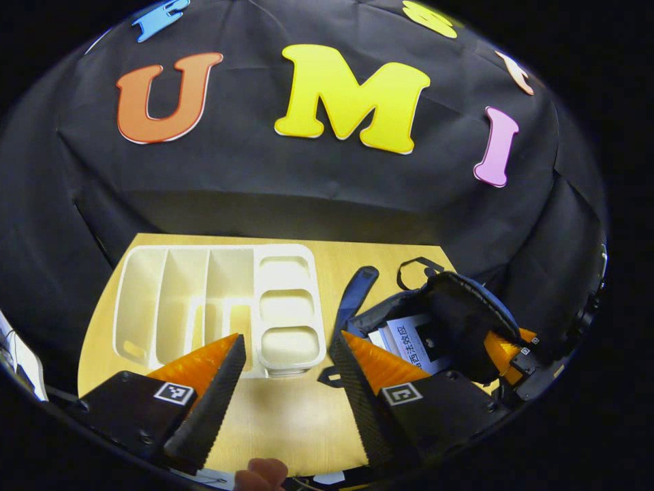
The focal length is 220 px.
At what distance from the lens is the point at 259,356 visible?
0.241 m

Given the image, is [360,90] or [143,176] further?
[143,176]

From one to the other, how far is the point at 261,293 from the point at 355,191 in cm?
38.7

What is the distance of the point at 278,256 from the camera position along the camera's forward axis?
1.171 ft

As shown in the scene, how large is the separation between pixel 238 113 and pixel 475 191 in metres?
0.701

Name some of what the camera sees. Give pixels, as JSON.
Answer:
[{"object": "schoolbag", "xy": [447, 320]}]

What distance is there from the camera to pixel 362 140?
0.439m

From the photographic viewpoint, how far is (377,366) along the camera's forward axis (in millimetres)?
99

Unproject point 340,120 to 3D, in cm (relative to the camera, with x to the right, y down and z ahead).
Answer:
(4.0, -30.8, 39.8)

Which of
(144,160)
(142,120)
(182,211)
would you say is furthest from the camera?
(182,211)

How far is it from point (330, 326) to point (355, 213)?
1.169 feet

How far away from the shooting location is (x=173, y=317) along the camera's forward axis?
328 millimetres

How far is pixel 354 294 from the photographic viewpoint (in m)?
0.529

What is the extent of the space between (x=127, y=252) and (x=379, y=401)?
0.763 metres

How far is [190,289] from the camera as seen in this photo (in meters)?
0.398

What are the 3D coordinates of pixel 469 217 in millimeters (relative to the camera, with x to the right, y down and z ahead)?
(514, -114, 646)

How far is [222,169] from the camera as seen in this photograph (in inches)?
17.68

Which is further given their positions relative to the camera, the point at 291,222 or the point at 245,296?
the point at 291,222
